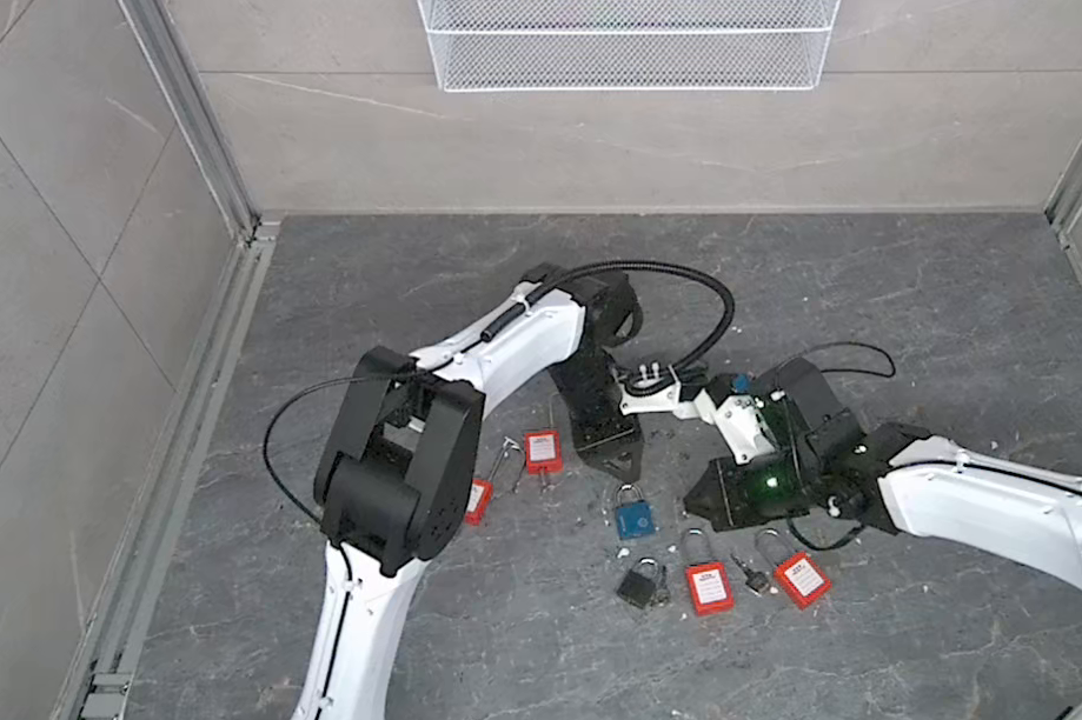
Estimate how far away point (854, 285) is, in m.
1.157
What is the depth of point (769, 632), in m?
0.865
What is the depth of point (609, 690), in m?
0.831
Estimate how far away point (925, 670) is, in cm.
84.2
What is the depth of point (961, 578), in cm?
90.3
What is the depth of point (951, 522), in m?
0.603
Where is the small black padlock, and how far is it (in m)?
(638, 585), 0.892 m
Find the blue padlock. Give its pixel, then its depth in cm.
(636, 518), 93.0 cm
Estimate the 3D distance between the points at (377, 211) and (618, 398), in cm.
57.3
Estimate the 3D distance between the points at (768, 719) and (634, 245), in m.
0.626
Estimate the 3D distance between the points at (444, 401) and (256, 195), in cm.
81.6
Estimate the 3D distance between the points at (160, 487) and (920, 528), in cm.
85.9
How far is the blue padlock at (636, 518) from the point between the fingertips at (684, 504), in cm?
7.1
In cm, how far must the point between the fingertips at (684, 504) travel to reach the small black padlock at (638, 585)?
9.8
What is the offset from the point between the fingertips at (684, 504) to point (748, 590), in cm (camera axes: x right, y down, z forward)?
6.6, 9.0, 0.3
